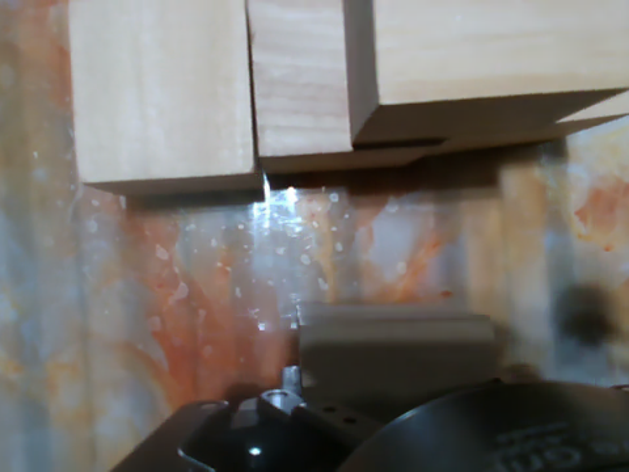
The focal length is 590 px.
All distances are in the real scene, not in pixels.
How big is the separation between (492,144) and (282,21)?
101 mm

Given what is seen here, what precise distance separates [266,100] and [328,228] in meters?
0.075

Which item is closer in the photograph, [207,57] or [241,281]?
[207,57]

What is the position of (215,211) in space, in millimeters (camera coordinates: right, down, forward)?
(-42, -10, 251)

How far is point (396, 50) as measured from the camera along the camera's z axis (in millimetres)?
139

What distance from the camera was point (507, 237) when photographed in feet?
0.843

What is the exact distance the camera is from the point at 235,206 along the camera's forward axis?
9.91 inches

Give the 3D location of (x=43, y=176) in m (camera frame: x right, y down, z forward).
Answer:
(-0.115, -0.025, 0.248)

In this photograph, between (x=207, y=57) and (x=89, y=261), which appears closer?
(x=207, y=57)

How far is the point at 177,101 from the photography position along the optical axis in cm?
19.4

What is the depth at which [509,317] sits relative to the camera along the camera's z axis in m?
0.257

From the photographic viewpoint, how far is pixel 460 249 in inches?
10.08

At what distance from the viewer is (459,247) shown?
10.08 inches

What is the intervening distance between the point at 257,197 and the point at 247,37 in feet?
0.248

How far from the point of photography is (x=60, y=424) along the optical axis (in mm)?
248

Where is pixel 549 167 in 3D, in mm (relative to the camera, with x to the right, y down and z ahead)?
(100, -29, 258)

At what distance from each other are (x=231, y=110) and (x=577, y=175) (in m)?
0.154

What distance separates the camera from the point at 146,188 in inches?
8.40

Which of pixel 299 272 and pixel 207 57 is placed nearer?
pixel 207 57

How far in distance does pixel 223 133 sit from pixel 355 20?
5.6 centimetres

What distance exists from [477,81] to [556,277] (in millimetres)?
145
